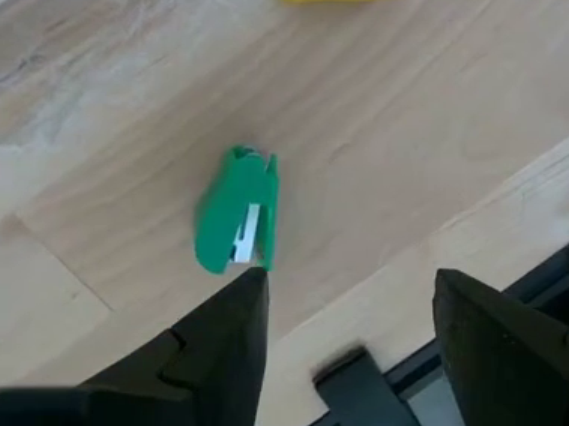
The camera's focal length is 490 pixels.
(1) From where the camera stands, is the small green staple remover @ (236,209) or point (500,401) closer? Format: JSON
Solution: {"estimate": "point (500,401)"}
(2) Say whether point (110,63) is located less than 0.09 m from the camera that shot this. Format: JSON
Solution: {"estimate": false}
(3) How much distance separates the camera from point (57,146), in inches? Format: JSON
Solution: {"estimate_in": 6.0}
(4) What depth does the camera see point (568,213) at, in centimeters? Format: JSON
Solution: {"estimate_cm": 19.5}
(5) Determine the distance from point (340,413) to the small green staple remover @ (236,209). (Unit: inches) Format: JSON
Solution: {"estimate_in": 4.1}
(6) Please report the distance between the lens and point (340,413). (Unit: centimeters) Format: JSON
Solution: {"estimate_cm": 20.3}
